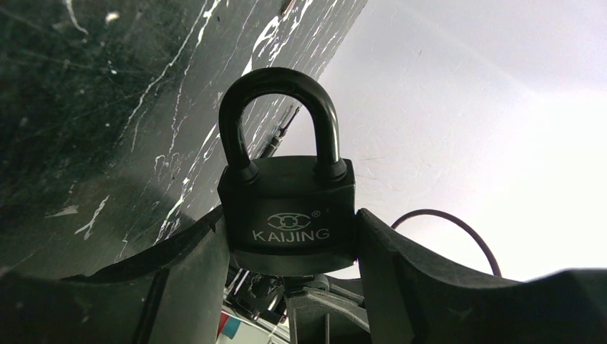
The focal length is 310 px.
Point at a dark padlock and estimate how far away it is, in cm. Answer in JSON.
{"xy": [285, 193], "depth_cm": 11.2}
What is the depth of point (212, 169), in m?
0.199
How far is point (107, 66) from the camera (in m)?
0.056
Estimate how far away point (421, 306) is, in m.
0.065
